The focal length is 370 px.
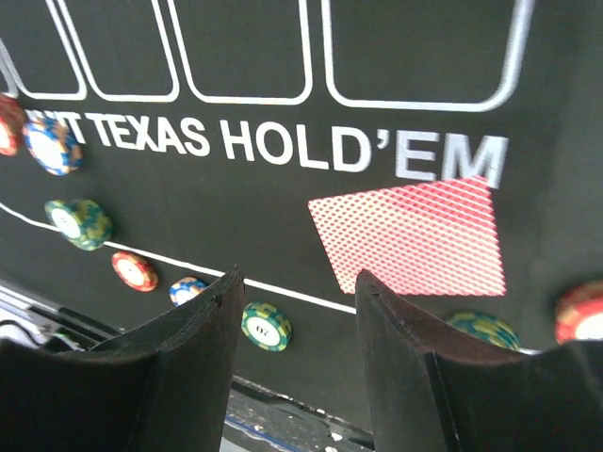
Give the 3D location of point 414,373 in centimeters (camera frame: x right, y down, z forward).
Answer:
(2.2, 2.9, 7.4)

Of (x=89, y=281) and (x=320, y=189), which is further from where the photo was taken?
(x=89, y=281)

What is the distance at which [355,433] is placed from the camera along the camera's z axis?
0.318m

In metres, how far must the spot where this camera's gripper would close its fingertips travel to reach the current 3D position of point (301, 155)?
0.067

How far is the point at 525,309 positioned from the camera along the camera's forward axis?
0.175m

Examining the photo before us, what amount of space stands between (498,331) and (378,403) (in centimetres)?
10.5

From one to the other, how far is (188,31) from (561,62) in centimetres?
15.6

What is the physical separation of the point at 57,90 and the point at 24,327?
1.419ft

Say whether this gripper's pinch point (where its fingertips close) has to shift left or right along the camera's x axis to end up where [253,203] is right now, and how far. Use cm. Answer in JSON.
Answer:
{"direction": "left", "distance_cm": 2.7}

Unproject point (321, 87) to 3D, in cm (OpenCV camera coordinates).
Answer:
(0.9, -6.3, 16.1)

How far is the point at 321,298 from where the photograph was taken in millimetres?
236

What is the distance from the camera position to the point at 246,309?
269 mm

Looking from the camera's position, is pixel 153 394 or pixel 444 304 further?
pixel 444 304

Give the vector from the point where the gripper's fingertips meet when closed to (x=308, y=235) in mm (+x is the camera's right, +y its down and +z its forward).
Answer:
(5, -16, 63)

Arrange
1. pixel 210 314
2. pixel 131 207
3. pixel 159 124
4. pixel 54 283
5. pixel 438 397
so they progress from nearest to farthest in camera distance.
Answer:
pixel 438 397 → pixel 210 314 → pixel 159 124 → pixel 131 207 → pixel 54 283

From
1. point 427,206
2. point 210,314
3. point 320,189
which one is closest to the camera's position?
point 210,314

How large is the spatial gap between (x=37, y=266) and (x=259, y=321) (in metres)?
0.328

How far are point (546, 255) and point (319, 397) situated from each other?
214 mm

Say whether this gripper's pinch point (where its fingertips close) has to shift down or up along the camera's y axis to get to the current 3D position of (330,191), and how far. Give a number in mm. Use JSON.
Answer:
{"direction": "up", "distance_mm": 39}

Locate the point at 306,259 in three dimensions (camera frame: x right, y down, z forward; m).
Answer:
(0.003, 0.018, 0.223)

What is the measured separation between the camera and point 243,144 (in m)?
0.198

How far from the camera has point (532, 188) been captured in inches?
5.71

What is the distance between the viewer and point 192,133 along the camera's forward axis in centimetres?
21.0

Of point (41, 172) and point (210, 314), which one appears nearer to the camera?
point (210, 314)

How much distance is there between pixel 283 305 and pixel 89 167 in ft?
0.584

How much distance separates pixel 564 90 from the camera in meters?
0.124

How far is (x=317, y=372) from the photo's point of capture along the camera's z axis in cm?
28.5
